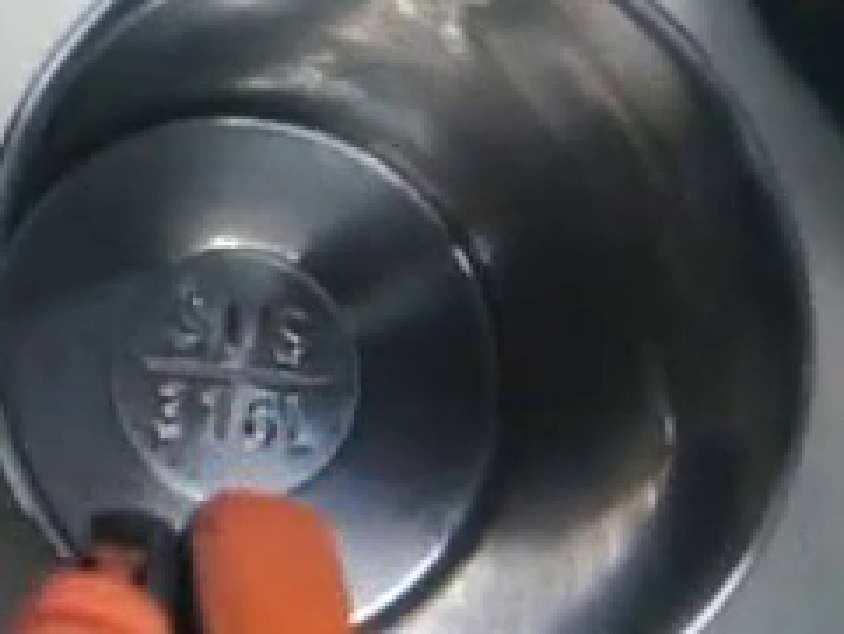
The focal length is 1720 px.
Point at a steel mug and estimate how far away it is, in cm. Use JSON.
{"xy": [400, 306], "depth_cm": 24.6}
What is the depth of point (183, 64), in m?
0.218
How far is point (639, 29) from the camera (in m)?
0.180
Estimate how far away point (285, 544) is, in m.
0.107
